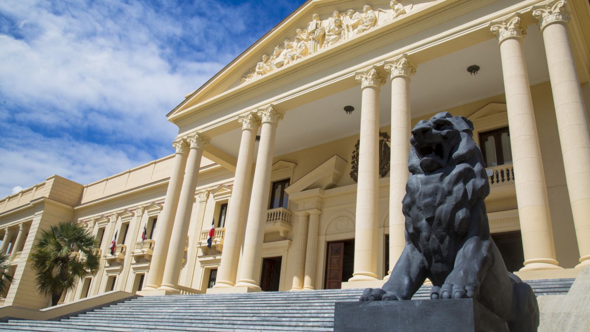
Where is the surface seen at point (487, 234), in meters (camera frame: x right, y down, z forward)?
(1.53, 0.54, 3.68)

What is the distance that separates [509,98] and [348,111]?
27.2 feet

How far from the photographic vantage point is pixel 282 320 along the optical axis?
9422mm

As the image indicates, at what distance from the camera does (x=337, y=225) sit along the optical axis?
20234mm

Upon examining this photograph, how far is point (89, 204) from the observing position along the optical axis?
3491 cm

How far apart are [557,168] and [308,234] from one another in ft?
33.6

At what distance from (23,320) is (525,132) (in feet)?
49.0

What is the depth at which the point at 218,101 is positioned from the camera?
784 inches

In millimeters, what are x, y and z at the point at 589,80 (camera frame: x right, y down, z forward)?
(9558, -2771, 15000)

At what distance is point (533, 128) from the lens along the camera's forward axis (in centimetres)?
1094

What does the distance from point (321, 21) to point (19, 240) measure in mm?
30666

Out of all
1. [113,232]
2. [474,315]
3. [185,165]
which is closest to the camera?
[474,315]

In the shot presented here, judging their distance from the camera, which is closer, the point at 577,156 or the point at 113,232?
the point at 577,156

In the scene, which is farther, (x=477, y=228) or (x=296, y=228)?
(x=296, y=228)

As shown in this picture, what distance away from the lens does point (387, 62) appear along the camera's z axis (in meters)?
14.7

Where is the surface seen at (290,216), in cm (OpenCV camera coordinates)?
(-20, 241, 2194)

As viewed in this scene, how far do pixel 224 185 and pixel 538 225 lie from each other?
18626mm

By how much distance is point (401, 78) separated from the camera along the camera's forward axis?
46.3ft

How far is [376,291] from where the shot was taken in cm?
354

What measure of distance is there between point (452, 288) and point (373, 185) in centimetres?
1014

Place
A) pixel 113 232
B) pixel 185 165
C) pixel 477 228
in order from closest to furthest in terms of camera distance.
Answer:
pixel 477 228
pixel 185 165
pixel 113 232

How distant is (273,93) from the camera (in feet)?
59.6

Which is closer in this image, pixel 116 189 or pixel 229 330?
pixel 229 330
